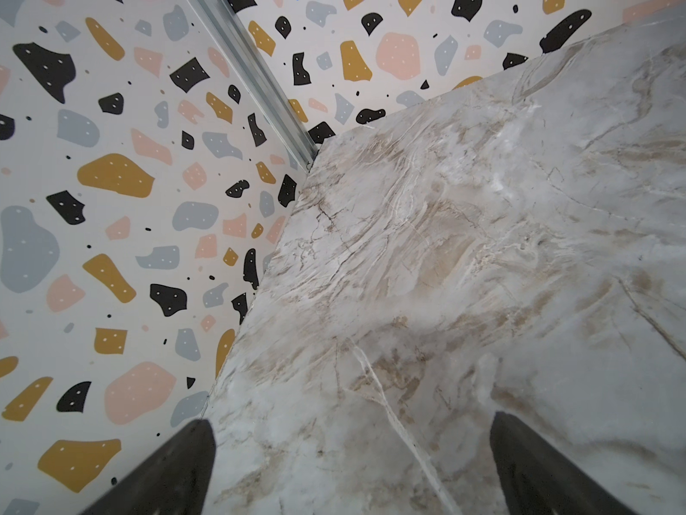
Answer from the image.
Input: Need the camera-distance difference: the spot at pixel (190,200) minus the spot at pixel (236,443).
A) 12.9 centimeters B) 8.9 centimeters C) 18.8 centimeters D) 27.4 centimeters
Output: A
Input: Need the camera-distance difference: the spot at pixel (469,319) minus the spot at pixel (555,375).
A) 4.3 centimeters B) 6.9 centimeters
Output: A
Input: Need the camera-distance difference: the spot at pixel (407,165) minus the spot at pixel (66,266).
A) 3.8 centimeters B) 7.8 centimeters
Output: B
